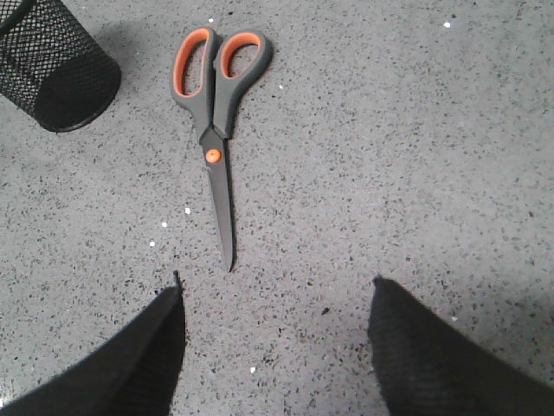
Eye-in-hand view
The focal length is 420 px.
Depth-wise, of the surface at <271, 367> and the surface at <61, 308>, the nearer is the surface at <271, 367>.
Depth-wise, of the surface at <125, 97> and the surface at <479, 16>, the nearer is the surface at <479, 16>.
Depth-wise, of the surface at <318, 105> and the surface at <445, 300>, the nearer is the surface at <445, 300>.
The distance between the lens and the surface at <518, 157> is 24 centimeters.
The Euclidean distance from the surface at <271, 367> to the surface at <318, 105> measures 17 centimeters.
